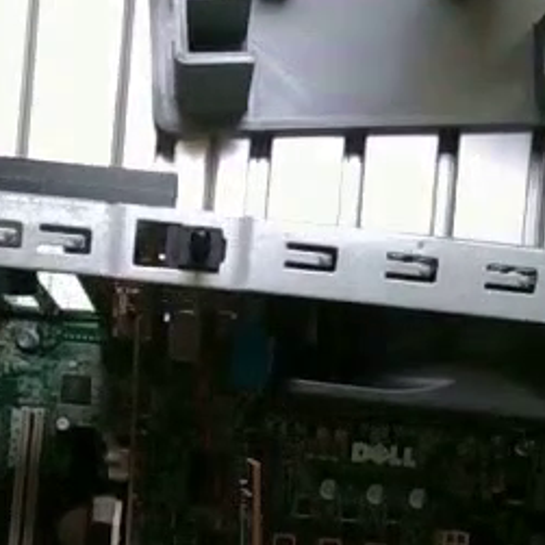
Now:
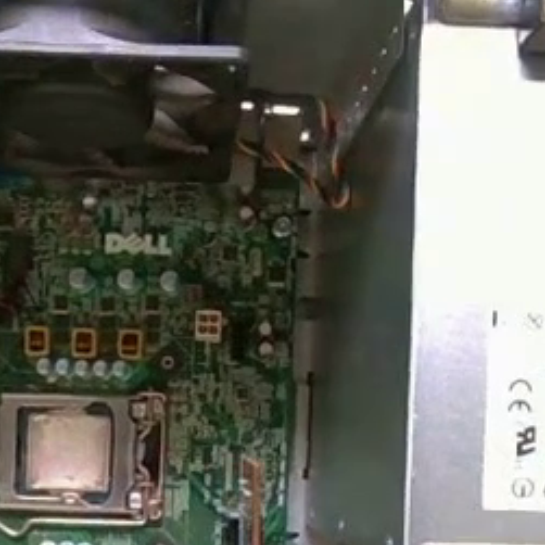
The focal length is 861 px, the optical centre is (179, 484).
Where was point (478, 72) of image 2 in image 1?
out of view
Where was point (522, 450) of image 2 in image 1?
out of view
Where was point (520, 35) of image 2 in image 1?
out of view
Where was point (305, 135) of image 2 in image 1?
out of view
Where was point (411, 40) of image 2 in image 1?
out of view
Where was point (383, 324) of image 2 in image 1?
out of view
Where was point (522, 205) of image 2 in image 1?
out of view
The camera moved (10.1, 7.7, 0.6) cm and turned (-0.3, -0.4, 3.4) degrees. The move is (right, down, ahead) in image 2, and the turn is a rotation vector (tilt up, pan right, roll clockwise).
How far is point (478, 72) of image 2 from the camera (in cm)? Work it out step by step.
In image 1: out of view, so can't triangulate
Depth by eye ≈ 19.9 cm
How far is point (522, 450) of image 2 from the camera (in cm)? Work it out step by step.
In image 1: out of view, so can't triangulate
Depth by eye ≈ 20.2 cm
